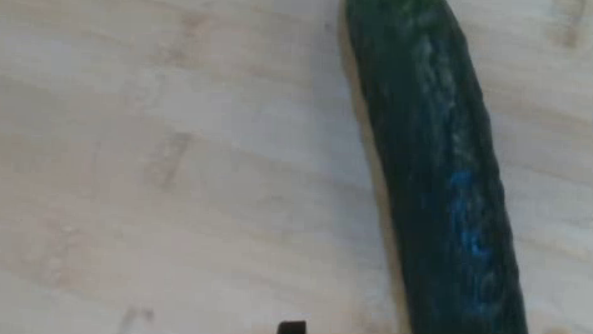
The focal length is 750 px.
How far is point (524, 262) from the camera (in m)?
0.287
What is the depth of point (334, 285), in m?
0.293
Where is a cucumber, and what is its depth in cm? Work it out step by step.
Location: (422, 93)
Opposite edges: (391, 211), (502, 188)
Span in pixels = √((502 − 391)² + (211 − 188)²) = 113 px
True span ≈ 4.0 cm
Distance = focal length × true span ÷ span in pixels = 750 × 4.0 ÷ 113 = 26.5 cm
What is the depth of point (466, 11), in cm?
31.3
